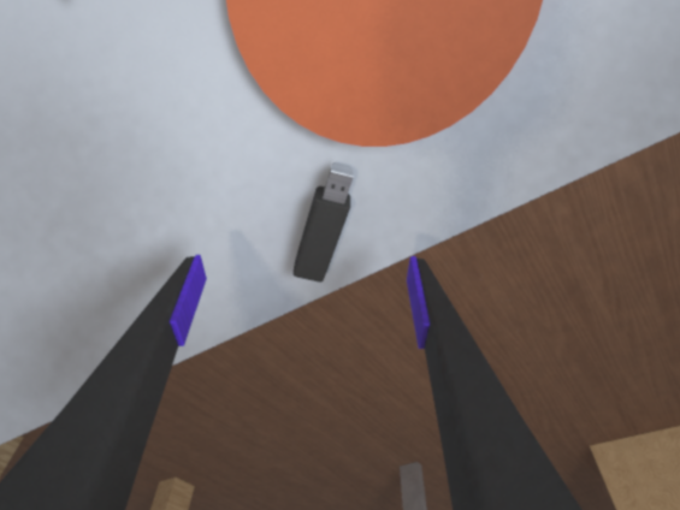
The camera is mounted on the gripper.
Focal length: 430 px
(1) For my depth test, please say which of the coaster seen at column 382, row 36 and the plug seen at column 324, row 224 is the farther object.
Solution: The plug.
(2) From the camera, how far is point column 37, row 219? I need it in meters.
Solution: 0.172 m.
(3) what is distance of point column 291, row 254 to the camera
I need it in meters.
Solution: 0.181 m.
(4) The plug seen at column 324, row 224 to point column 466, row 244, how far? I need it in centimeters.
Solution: 114.9 cm.
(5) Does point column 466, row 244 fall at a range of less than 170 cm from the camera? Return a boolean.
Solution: True
